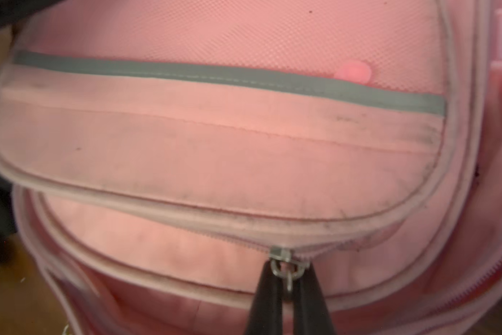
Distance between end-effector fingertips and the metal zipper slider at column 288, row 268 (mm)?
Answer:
16 millimetres
